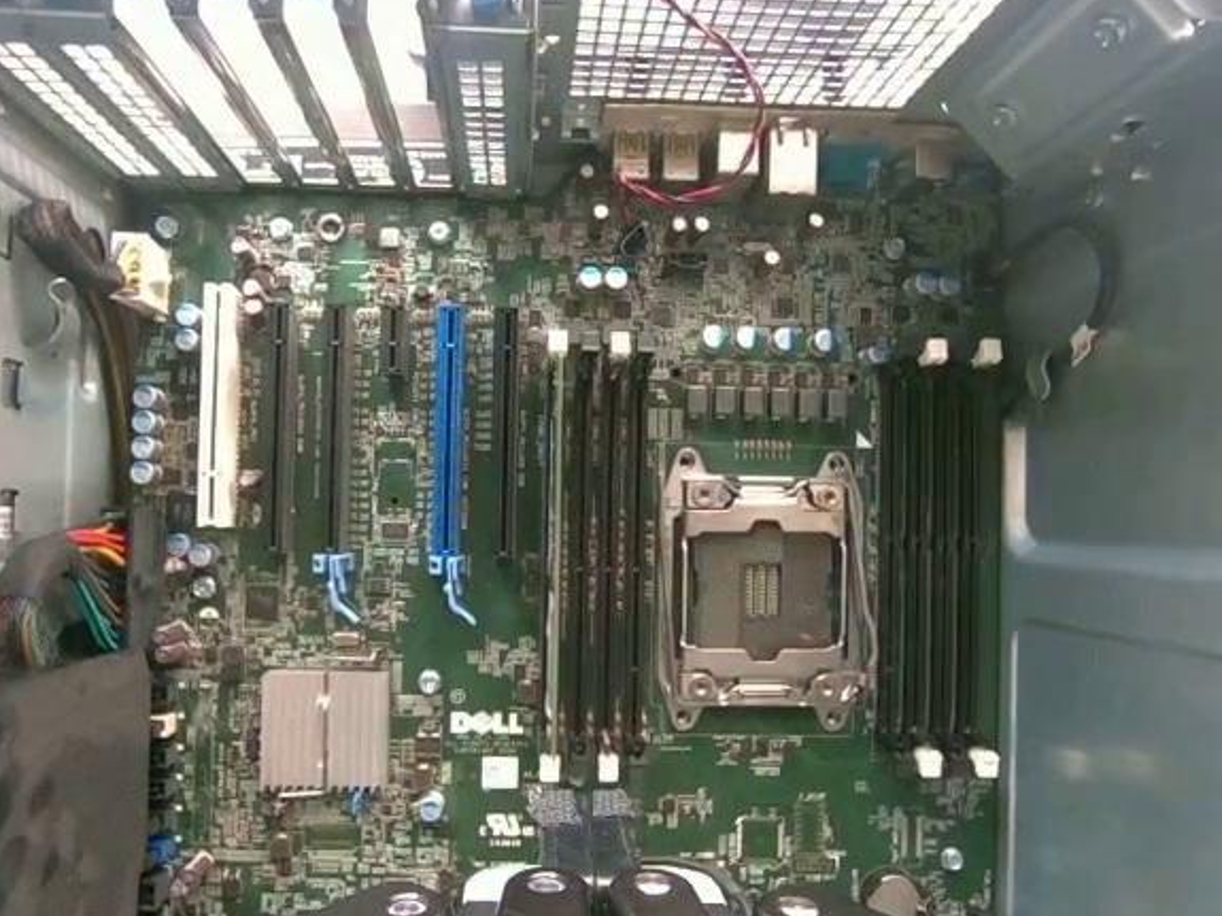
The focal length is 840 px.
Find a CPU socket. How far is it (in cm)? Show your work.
Pixel: (757, 557)
Edge pixels: (762, 477), (762, 706)
Size in the image = 706 − 477 = 229 px
Actual size ≈ 8.4 cm
Depth = focal length × actual size / size in the image = 840 × 8.4 / 229 = 30.8 cm
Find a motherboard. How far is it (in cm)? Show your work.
Pixel: (530, 500)
Edge pixels: (168, 551), (995, 551)
Size in the image = 995 − 168 = 827 px
Actual size ≈ 30.3 cm
Depth = focal length × actual size / size in the image = 840 × 30.3 / 827 = 30.8 cm
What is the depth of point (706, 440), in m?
0.310
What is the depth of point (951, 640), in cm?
31.0
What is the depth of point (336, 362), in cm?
30.0
